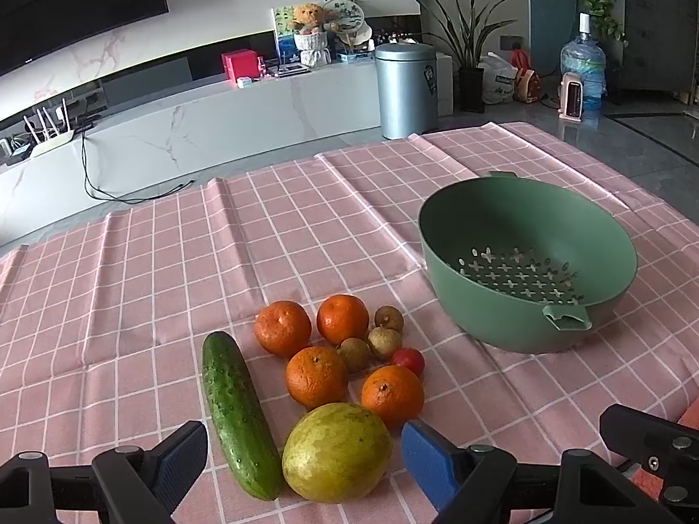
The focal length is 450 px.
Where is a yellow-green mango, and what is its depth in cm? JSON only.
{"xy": [336, 452], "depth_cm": 23.5}
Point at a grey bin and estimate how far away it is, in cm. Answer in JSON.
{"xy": [406, 90], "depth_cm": 150.7}
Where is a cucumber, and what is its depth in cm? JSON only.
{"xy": [240, 414], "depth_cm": 28.8}
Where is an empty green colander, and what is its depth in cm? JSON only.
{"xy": [528, 265], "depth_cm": 40.8}
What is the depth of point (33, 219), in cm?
156.3
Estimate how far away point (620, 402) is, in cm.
27.8
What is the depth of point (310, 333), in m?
0.357
